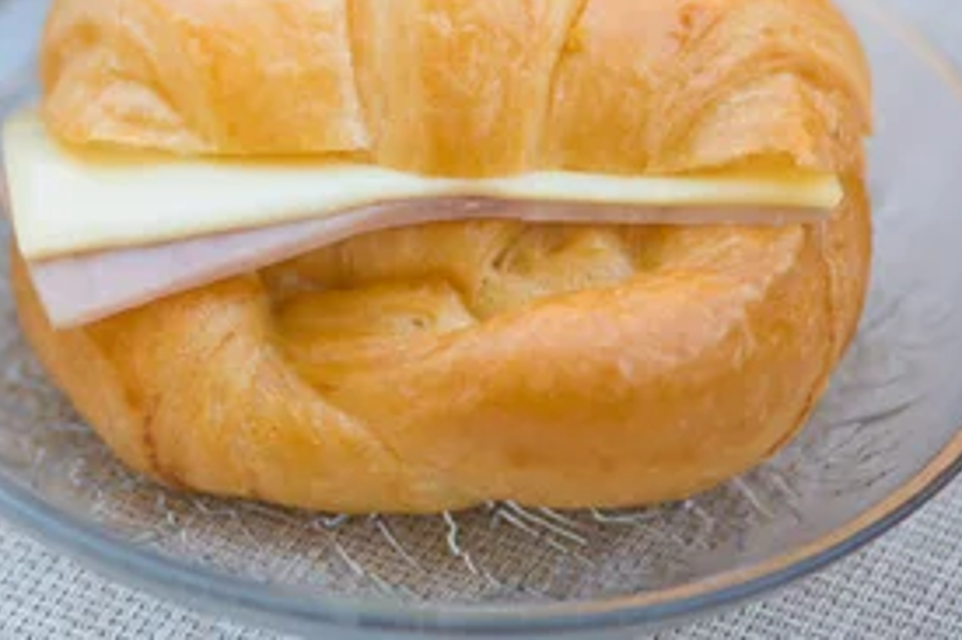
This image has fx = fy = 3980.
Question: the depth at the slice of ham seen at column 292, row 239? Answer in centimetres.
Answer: Roughly 42.9 cm.

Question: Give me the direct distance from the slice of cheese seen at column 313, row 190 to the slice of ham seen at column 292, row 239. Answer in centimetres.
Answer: Looks like 0.6 cm.

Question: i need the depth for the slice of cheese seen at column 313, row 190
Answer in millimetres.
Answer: 430 mm, roughly.

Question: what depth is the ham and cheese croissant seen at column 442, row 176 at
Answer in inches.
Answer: 16.9 in, roughly.

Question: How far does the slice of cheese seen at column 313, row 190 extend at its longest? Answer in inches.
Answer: Estimated 3.5 in.

